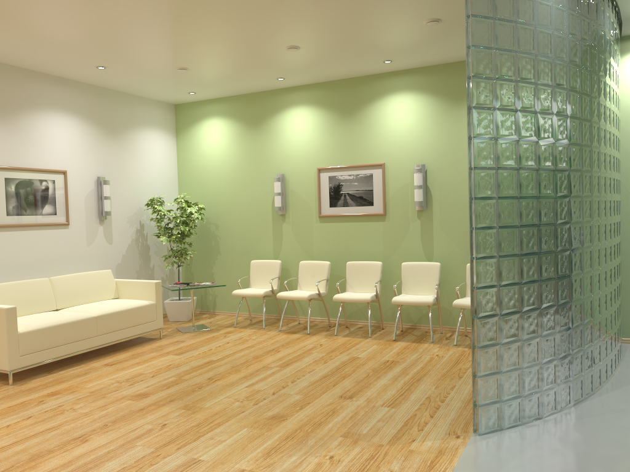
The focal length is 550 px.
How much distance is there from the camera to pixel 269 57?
6291 mm

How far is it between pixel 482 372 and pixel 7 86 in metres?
5.92

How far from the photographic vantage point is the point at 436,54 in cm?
637

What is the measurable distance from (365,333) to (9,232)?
438cm

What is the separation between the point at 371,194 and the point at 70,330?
3990 millimetres

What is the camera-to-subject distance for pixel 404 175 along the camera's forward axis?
7081 mm

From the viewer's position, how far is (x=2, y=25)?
5019 millimetres

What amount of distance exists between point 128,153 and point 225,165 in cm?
140

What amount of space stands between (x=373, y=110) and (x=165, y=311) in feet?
14.4

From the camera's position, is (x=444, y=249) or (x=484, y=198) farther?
(x=444, y=249)

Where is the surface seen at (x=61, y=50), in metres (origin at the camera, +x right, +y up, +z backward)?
(-2.69, 1.97, -5.79)

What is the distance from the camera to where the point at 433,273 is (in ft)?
22.3

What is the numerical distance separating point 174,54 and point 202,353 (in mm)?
3356

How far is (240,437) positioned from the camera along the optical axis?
12.4 ft

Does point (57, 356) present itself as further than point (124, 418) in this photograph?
Yes

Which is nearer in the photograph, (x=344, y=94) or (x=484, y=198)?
(x=484, y=198)

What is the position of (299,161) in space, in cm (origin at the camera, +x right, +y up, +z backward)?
(-21, 106, -777)

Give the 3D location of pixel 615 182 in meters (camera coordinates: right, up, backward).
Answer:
(2.74, 0.48, -4.97)

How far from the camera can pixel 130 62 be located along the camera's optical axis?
20.7 feet

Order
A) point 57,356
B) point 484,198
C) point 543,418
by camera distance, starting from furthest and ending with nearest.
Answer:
1. point 57,356
2. point 543,418
3. point 484,198

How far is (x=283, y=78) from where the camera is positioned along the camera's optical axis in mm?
7250

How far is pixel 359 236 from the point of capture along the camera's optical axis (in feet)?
24.3

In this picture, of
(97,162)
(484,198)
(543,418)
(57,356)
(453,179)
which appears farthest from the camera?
(97,162)
